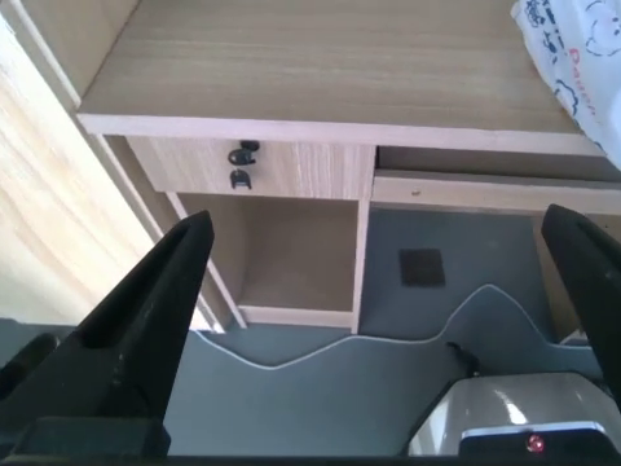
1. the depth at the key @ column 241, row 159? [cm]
Estimated at 45.7cm.
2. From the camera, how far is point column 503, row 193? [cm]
It's roughly 49.5cm from the lens.
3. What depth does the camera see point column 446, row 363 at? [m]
Approximately 0.926m.
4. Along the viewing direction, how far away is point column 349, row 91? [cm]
Looks like 43.9cm.
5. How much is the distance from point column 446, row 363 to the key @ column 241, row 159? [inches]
About 27.7in apart.
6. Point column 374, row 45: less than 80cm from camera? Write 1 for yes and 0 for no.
1
